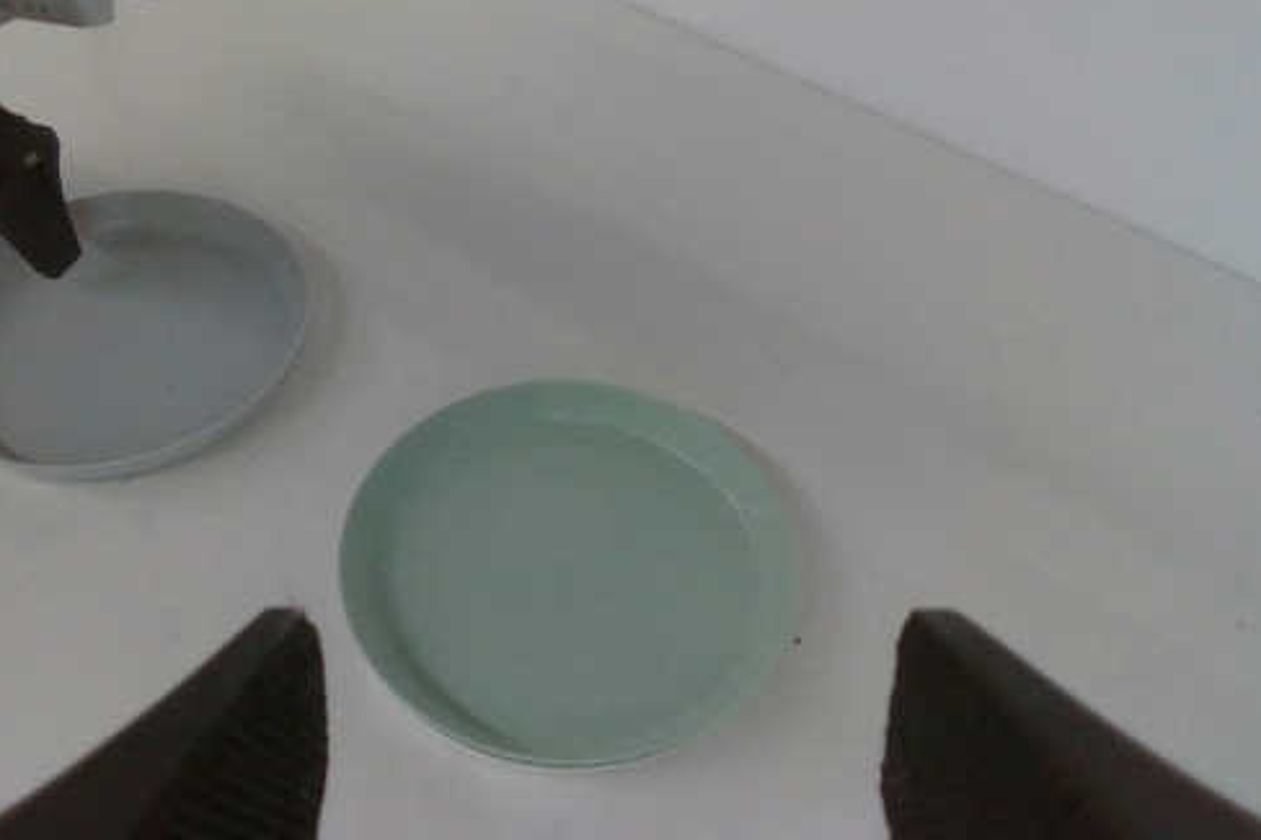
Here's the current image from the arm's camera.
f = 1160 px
Question: Who is nearer to the camera, the green bowl at column 567, row 567 or the grey bowl at column 127, row 334? Return JSON.
Answer: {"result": "green bowl"}

Question: What's the minimum gripper opening that fits around the green bowl at column 567, row 567? Report lengths in inches. Return JSON.
Answer: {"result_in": 7.4}

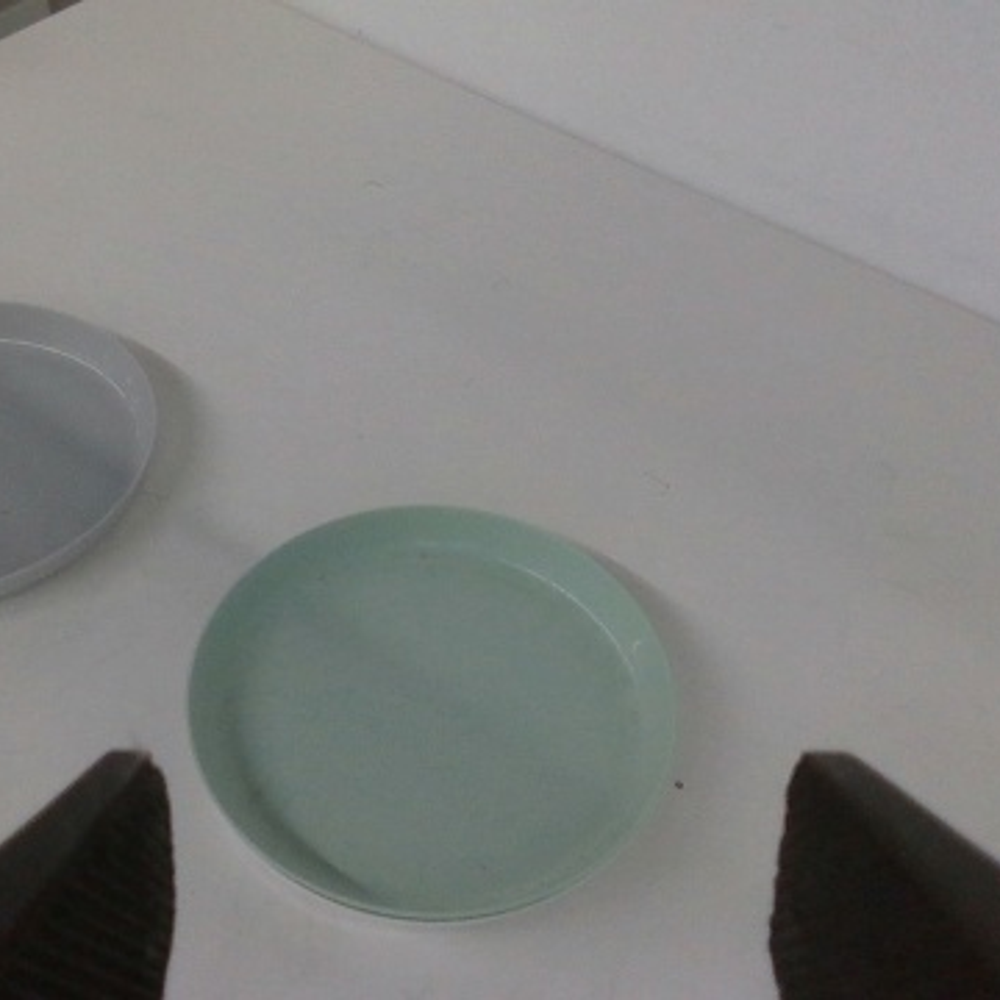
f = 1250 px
Question: What's the minimum gripper opening that fits around the pale mint green bowl at column 431, row 701? Report lengths in inches. Return JSON.
Answer: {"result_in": 7.3}

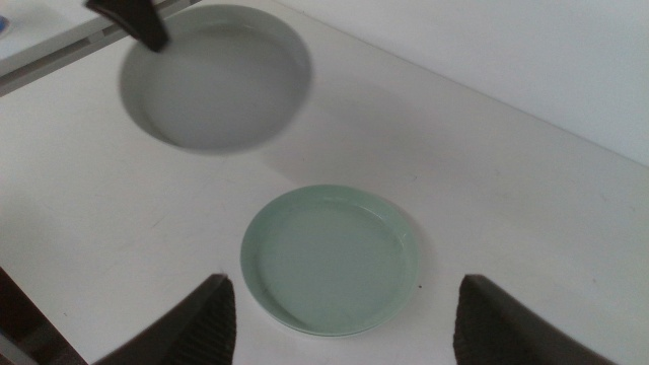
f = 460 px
Question: What's the minimum gripper opening that fits around the mint green bowl at column 330, row 258? Report lengths in inches. Return JSON.
Answer: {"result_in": 7.3}

